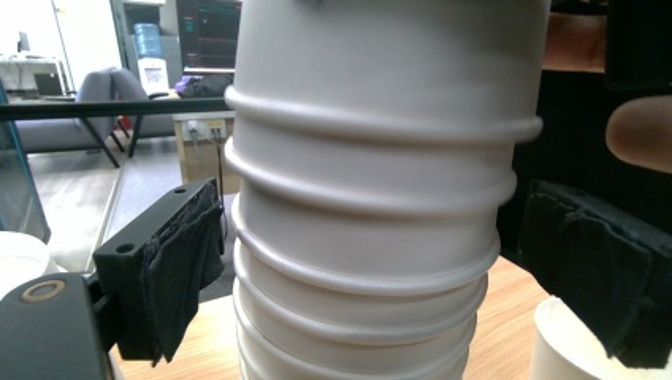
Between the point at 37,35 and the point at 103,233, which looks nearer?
the point at 103,233

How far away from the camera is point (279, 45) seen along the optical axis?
2.79 inches

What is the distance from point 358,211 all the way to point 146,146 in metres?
3.90

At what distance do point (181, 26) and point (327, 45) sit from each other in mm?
1758

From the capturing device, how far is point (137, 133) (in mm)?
3054

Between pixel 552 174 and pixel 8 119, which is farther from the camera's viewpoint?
pixel 552 174

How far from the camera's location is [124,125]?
11.140 ft

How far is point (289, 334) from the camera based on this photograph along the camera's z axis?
0.08 metres

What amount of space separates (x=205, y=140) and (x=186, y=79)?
332 millimetres

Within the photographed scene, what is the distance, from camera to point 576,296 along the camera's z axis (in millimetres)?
80

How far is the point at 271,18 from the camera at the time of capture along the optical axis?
0.214 feet

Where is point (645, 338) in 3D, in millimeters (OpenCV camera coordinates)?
(59, 28, 66)

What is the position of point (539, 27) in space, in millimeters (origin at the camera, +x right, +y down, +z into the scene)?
(37, -29, 61)

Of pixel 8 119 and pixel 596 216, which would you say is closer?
pixel 596 216

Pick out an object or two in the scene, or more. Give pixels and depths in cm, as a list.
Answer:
- ribbed cup rims [373,197]: 6.0 cm

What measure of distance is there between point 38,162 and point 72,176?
58.9cm

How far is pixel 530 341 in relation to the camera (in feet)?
1.25

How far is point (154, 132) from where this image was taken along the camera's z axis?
305.2 cm
